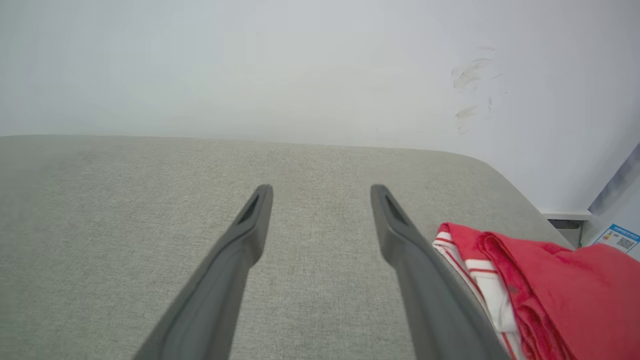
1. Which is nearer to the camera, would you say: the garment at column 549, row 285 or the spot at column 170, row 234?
the garment at column 549, row 285
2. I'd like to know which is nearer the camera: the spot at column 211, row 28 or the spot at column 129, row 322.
the spot at column 129, row 322
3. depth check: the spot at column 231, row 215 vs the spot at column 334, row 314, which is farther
the spot at column 231, row 215
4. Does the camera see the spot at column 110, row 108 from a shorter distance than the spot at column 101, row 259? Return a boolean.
false
